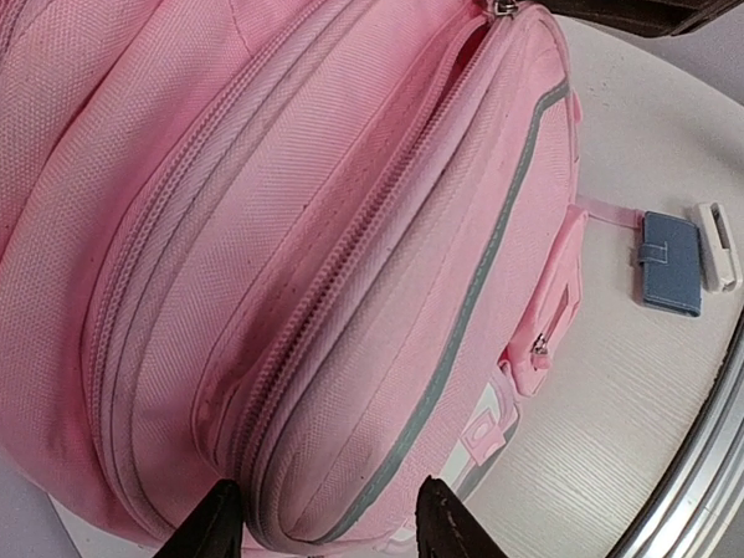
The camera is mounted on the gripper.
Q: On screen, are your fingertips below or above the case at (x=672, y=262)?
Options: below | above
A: below
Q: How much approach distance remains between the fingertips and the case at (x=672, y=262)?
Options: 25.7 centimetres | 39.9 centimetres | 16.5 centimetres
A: 25.7 centimetres
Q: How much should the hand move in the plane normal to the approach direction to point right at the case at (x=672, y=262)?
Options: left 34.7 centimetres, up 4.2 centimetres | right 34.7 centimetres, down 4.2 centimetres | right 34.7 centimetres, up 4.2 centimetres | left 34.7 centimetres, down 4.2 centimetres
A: right 34.7 centimetres, down 4.2 centimetres
